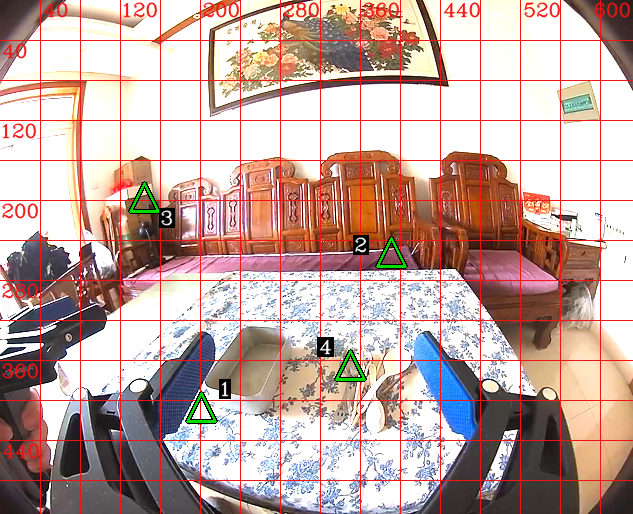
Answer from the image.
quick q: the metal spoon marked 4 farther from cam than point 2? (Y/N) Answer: N
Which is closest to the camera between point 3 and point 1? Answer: point 1
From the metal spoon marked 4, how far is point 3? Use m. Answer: roughly 2.25 m
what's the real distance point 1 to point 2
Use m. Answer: roughly 1.27 m
